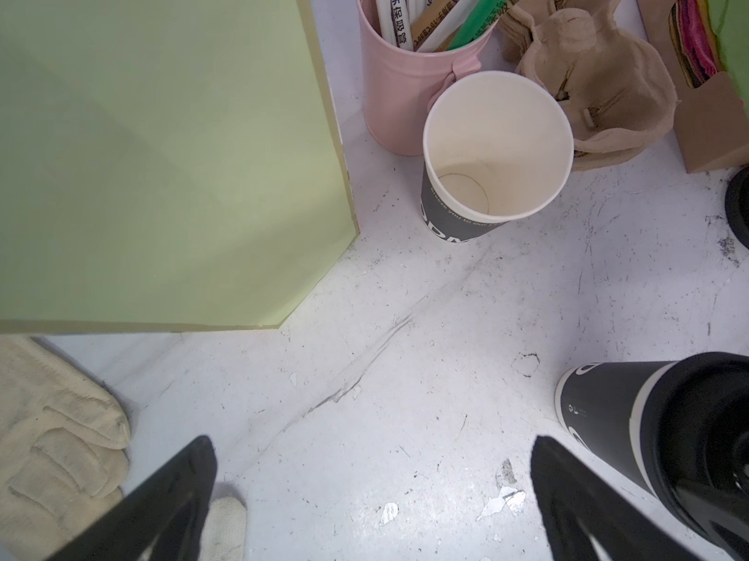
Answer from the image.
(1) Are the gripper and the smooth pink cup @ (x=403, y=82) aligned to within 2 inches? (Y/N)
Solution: N.
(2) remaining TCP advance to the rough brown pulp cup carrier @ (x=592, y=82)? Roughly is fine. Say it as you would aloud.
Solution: Ten inches.
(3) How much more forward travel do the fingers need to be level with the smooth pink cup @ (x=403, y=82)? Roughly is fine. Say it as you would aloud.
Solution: Seven inches.
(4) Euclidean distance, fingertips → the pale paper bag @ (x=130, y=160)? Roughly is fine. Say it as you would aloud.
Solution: Four inches.
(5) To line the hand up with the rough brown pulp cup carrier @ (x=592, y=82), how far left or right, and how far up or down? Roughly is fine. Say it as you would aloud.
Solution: Right eight inches, up four inches.
